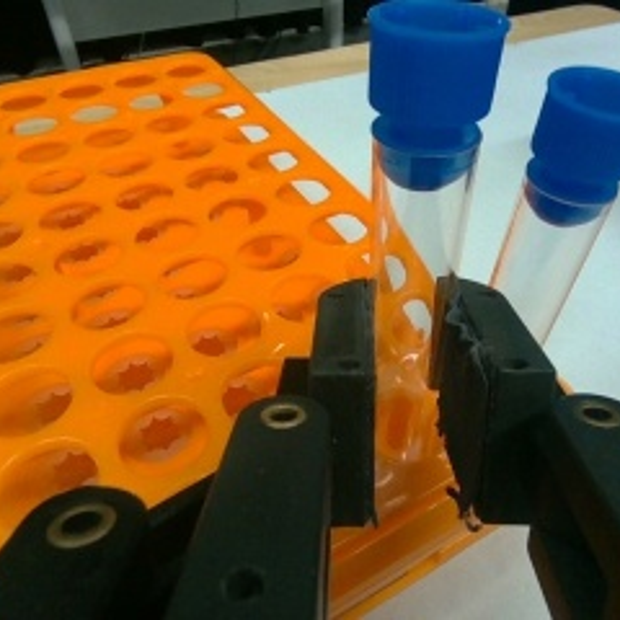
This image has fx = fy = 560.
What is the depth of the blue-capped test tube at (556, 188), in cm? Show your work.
Real size ≈ 3.6 cm
Opposite edges: (504, 290), (617, 73)
Apparent size = sqrt((617 - 504)^2 + (290 - 73)^2) = 245 px
Depth = focal length * real size / apparent size = 560 * 3.6 / 245 = 8.2 cm
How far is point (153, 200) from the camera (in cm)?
17.8
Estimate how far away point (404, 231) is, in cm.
7.0
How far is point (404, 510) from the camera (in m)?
0.095
